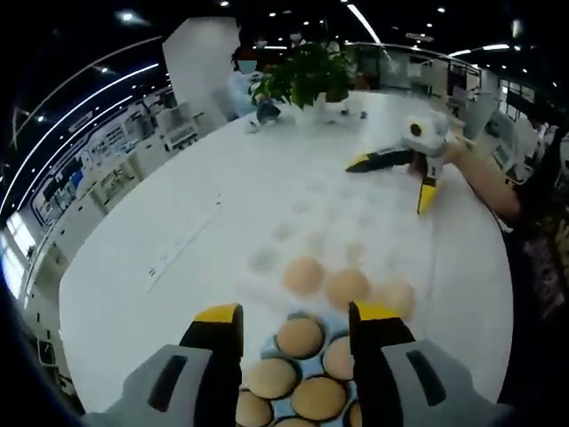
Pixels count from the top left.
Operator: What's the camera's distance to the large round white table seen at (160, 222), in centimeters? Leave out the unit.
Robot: 37.8
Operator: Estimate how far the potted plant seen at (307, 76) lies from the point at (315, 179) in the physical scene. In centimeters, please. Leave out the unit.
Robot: 41.9
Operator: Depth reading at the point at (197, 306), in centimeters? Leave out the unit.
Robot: 21.8
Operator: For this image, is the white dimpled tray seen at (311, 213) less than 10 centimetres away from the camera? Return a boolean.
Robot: False
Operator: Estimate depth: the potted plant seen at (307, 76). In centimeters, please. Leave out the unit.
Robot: 48.6
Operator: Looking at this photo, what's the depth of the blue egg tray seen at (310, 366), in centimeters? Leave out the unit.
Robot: 12.3
